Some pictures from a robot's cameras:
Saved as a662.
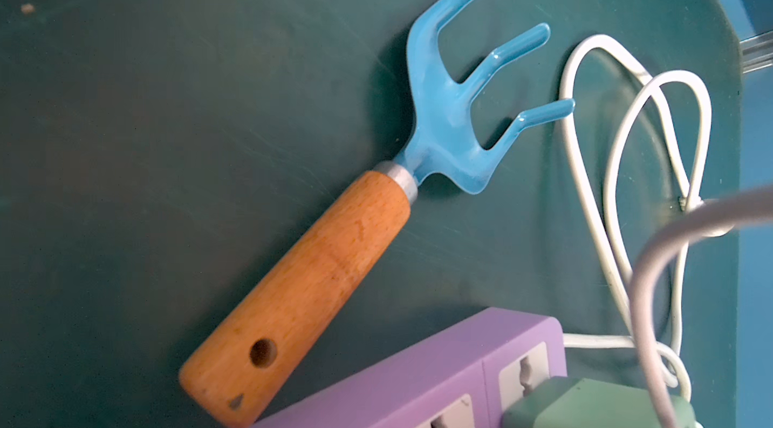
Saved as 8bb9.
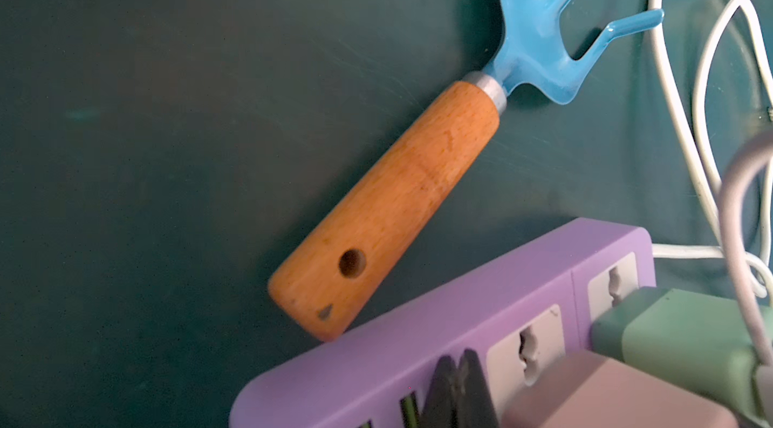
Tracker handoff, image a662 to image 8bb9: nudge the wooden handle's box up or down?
up
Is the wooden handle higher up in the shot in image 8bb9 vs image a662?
yes
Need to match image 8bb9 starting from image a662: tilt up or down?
down
